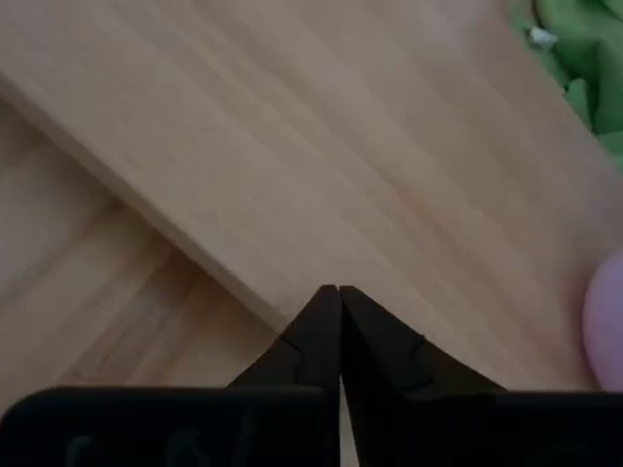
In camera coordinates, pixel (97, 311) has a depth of 0.131 meters.
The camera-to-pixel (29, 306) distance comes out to 0.122 meters.
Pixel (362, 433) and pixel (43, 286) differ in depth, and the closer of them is pixel (362, 433).
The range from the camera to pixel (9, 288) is 0.121 meters.
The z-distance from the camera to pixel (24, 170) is 0.131 meters.
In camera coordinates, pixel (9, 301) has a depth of 0.120 meters.
